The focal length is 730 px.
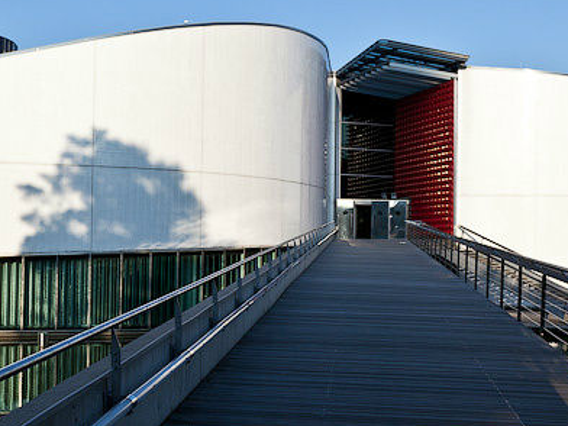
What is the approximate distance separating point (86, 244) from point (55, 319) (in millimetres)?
2692

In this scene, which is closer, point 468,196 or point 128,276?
point 128,276

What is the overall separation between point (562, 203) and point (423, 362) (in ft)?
102

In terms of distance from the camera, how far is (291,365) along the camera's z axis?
759 cm

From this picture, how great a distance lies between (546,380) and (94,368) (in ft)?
15.3

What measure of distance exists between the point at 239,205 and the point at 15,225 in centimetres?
841

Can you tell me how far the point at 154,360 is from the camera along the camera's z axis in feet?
18.1

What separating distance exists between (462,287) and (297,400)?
9422 millimetres

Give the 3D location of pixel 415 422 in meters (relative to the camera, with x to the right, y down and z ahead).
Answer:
(1.04, 1.66, 5.70)

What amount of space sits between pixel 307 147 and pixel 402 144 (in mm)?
12237

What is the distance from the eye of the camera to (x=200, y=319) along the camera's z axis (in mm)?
7159

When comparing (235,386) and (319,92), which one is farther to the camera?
(319,92)

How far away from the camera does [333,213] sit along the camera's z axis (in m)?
40.4

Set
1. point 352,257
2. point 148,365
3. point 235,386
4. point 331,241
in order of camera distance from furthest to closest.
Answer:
1. point 331,241
2. point 352,257
3. point 235,386
4. point 148,365

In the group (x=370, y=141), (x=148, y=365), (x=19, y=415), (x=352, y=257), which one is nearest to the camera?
(x=19, y=415)

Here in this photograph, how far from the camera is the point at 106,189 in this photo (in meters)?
25.1

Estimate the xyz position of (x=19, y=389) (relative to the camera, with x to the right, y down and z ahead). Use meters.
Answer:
(-7.03, 4.68, 19.31)

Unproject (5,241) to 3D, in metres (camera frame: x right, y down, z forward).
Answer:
(-9.05, 0.92, 23.76)

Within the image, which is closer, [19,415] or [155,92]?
[19,415]

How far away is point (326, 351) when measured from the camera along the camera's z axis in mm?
8350

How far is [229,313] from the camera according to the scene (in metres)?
8.38

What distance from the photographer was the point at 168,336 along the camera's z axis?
586 cm

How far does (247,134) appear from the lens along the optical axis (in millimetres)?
28787
